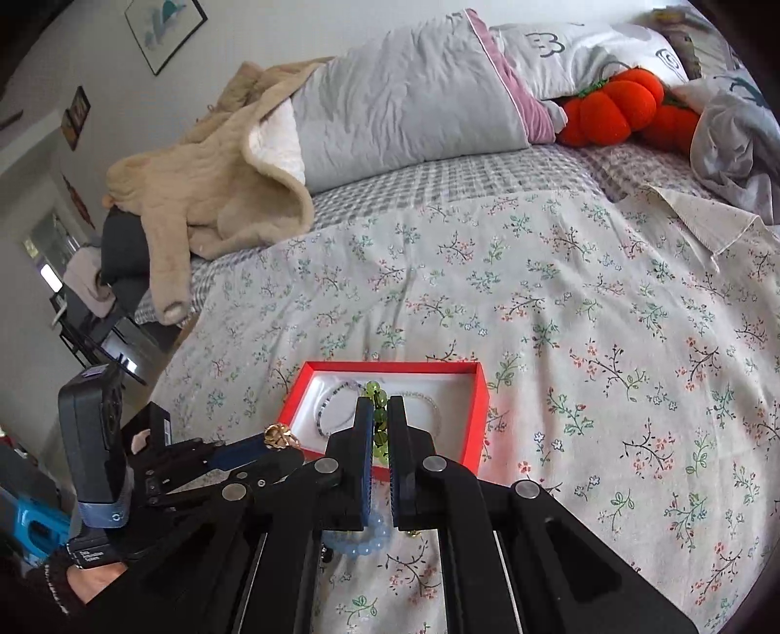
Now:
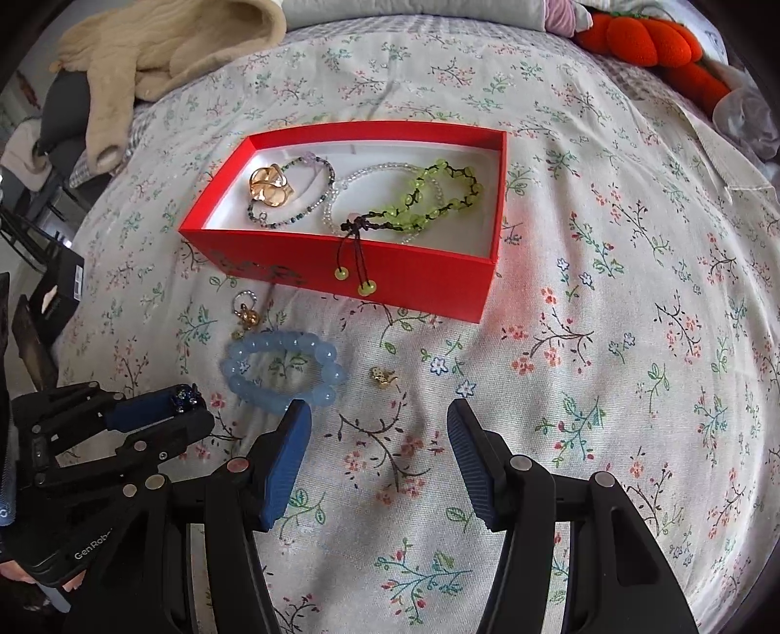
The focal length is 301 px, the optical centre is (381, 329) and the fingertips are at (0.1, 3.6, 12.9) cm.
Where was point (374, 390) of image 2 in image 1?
[407, 539]
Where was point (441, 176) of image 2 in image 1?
[439, 401]
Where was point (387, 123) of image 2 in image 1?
[401, 364]
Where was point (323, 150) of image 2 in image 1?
[362, 378]
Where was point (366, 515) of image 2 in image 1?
[402, 611]
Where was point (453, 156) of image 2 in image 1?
[447, 384]
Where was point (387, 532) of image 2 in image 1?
[414, 619]
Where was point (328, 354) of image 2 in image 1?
[378, 520]
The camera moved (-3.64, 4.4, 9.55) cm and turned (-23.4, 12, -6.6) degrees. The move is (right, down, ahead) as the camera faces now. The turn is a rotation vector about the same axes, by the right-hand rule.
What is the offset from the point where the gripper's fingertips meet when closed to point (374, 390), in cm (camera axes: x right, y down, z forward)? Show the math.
Same point in image 1: (407, 539)
Lens distortion: noticeable, but triangulation still works here
Without the rotation = (407, 539) rotated by (23.4, -12, 6.6) degrees = (330, 389)
Parallax in x = 330 - 374 = -44 px
Pixels from centre = 330 - 381 = -51 px
Depth = (focal length × move right - pixels from centre × move ahead) / parallax = (301 × (-3.64) - (-51) × 9.55) / (-44) = (-1095.64 - (-487.05)) / (-44) = -608.59 / (-44) = 13.8 cm
Right of the camera = (x - centre x) × depth / focal length = (374 - 381) × 13.8 / 301 = -0.3 cm
Down from the camera = (y - centre y) × depth / focal length = (390 - 329) × 13.8 / 301 = 2.8 cm
Offset = (right, down, depth) - fingertips = (-0.3, 2.8, 13.8) - (0.1, 3.6, 12.9) = (-0.4, -0.8, 0.9) cm
If I closed now, would that point be between the fingertips? maybe
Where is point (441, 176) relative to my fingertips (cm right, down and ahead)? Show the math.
Same point in image 1: (439, 401)
Lens distortion: too large to triangulate
Depth by eye ≈ 14.1 cm
Right of the camera ≈ 3.2 cm
Down from the camera ≈ -8.1 cm
Offset = (right, down, depth) - fingertips = (3.2, -8.1, 14.1) - (0.1, 3.6, 12.9) = (3.1, -11.7, 1.2) cm
If I closed now, would that point be between the fingertips? no
